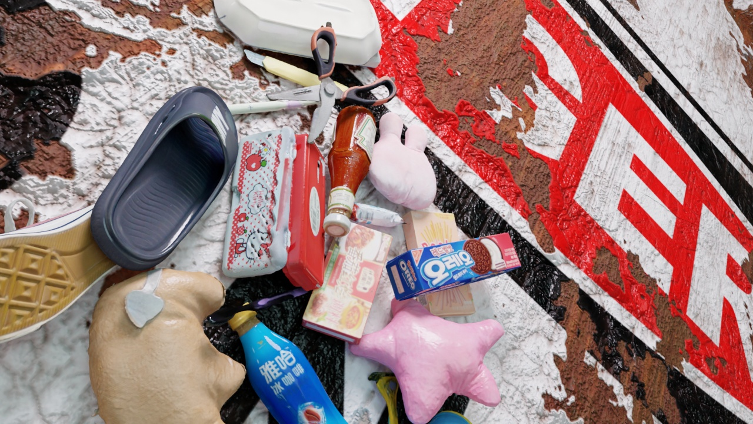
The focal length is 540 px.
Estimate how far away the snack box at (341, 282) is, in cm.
68.8
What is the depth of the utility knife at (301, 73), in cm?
79.4
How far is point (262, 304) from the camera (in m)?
0.592
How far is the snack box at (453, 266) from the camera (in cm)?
74.9
